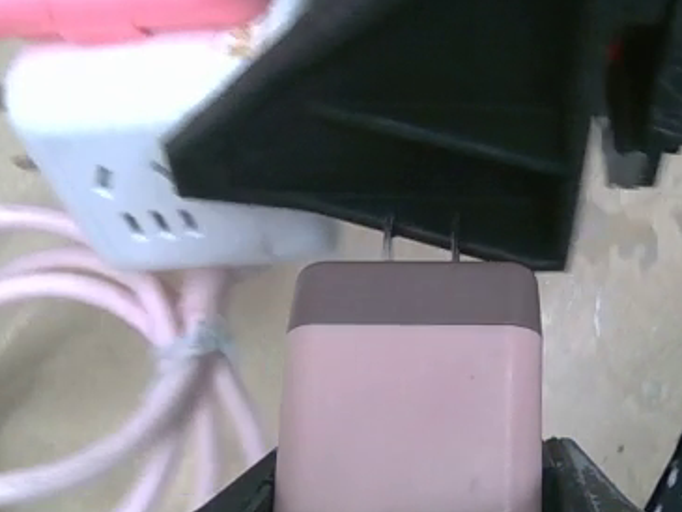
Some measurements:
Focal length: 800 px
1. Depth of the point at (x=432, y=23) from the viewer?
Roughly 13.2 cm.
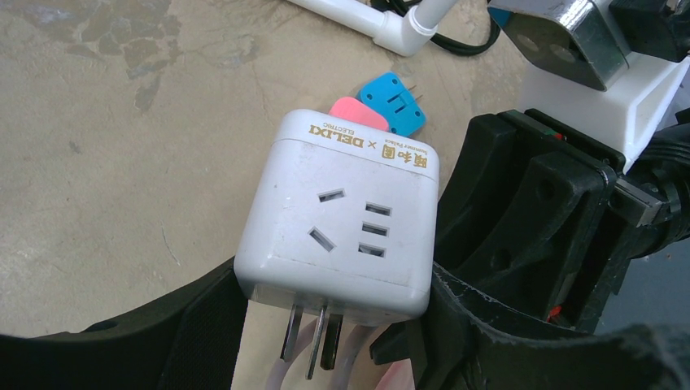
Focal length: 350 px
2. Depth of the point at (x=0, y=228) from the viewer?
Roughly 22.9 cm.
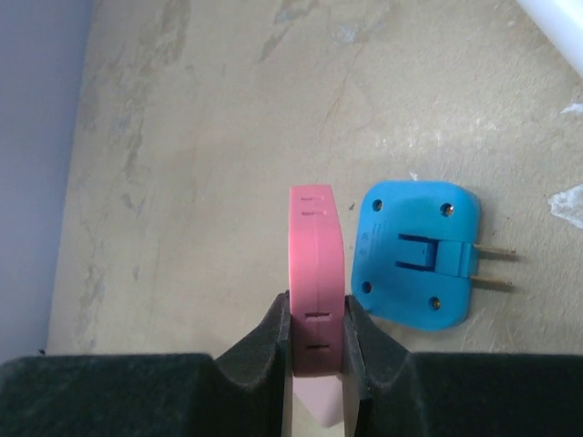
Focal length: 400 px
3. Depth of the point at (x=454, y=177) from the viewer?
Roughly 17.8 cm.
